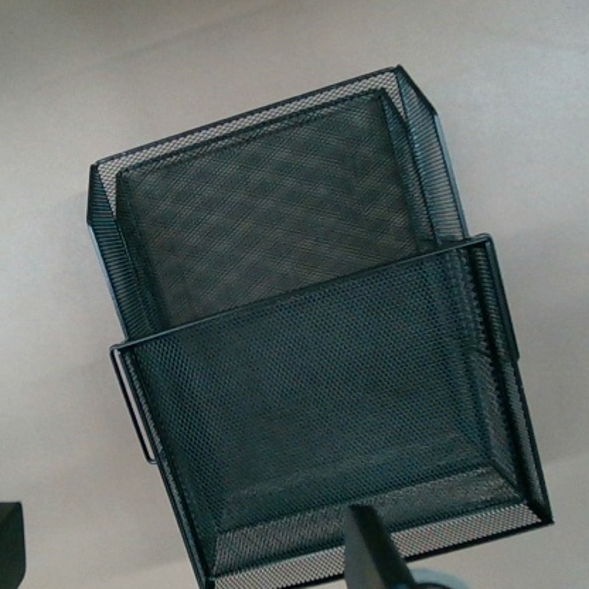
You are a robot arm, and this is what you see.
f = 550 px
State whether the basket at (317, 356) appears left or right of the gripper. Right
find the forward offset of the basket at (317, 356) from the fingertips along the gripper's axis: About 34.4 cm
